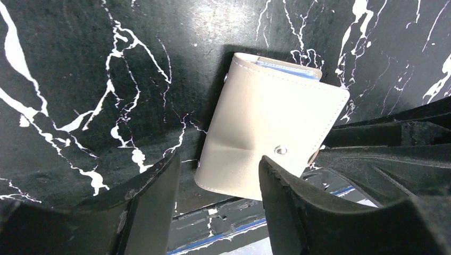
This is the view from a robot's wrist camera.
In reality, the card holder seen at (279, 108) is 8 centimetres wide.
